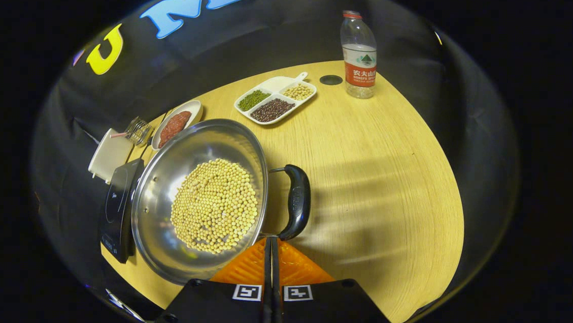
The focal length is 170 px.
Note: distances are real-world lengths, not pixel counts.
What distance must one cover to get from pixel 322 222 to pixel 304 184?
73mm

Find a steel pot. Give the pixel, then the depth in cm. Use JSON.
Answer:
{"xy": [169, 163], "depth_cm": 25.5}

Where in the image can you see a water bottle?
(358, 57)

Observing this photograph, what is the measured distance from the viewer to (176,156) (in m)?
0.260

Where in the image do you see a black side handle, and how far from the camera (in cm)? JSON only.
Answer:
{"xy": [298, 202], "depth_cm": 13.4}

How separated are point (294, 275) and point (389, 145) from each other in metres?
0.226

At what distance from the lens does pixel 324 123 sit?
26.5 cm

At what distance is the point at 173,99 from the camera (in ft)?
1.700

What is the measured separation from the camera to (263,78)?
1.454 ft

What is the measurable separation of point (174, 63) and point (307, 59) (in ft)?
1.524

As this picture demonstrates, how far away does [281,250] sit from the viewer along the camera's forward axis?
0.354 ft

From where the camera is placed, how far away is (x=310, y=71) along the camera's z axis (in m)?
0.390

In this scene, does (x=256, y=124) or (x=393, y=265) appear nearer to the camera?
(x=393, y=265)

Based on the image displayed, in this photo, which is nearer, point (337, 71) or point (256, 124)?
point (256, 124)

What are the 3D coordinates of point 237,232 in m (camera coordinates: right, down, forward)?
(-0.065, 0.108, 0.194)

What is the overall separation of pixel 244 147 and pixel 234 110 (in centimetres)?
20.3

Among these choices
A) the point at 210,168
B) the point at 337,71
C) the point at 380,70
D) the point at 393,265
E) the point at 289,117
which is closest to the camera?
the point at 393,265

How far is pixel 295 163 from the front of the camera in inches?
9.32

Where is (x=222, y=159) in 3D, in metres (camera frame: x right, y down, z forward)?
(-0.110, -0.005, 0.265)

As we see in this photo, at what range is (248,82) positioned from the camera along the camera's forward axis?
1.489 feet
